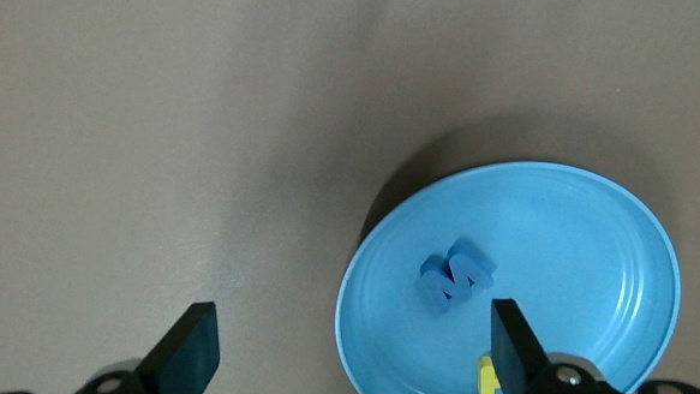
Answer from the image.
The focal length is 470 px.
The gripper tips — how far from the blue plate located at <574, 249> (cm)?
Roughly 16.5 centimetres.

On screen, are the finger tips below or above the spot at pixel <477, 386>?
Above.

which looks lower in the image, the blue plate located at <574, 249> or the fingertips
The fingertips.

